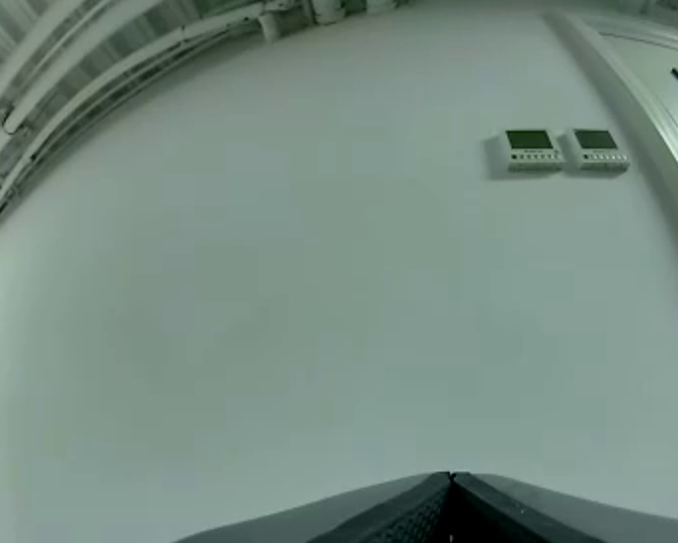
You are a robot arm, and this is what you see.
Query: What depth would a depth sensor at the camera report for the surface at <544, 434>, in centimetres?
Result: 21.8cm.
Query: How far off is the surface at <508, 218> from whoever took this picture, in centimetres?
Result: 34.8cm.
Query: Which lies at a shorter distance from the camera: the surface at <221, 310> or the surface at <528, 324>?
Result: The surface at <528, 324>.
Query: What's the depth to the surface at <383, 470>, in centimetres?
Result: 26.6cm.
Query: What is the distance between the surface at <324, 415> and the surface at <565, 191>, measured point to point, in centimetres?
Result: 43.4cm.
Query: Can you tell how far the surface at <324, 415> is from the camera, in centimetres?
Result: 31.9cm.
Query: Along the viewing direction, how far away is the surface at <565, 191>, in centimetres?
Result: 33.9cm.
